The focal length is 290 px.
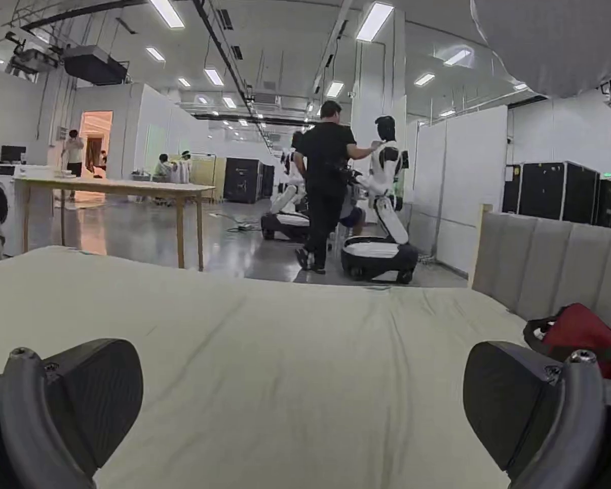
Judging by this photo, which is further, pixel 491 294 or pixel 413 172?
pixel 413 172

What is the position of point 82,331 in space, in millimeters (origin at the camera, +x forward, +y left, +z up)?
(539, 528, -226)

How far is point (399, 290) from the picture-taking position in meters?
1.10

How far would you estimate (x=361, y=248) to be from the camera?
8.440ft

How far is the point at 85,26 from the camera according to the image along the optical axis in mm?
4330

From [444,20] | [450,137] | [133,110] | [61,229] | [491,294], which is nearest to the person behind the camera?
[491,294]

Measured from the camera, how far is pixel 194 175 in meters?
7.17

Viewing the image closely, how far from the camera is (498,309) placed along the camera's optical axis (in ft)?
2.86

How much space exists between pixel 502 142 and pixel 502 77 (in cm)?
663.6

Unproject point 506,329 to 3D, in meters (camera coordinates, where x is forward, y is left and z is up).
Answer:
(0.727, -0.612, -0.281)

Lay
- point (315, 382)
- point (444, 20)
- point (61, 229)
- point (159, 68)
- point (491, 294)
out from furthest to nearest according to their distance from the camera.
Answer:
point (159, 68) > point (444, 20) > point (61, 229) > point (491, 294) > point (315, 382)

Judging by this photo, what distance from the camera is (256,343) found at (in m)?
0.66

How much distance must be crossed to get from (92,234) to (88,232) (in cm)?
9.7

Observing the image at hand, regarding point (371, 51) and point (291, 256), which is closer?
point (291, 256)

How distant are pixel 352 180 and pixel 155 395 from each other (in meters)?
2.22

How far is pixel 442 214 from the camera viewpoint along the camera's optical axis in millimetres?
3179

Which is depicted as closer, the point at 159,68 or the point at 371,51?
the point at 371,51

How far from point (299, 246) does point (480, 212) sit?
2837mm

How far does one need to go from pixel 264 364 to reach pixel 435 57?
809.1 centimetres

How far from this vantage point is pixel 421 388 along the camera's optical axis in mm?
512

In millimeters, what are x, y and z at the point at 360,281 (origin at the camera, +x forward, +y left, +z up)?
(2543, -494, -341)

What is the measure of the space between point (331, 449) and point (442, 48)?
8.22 metres

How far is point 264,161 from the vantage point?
7602 millimetres
